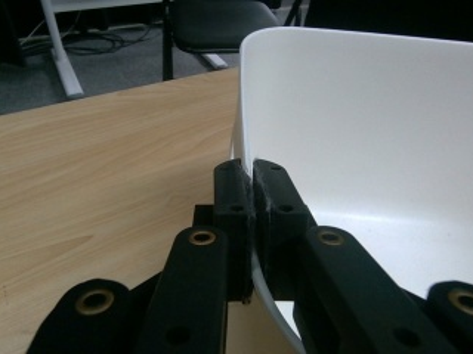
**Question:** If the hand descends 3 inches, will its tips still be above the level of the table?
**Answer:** Yep.

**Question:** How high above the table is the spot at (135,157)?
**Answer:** 0.0 inches.

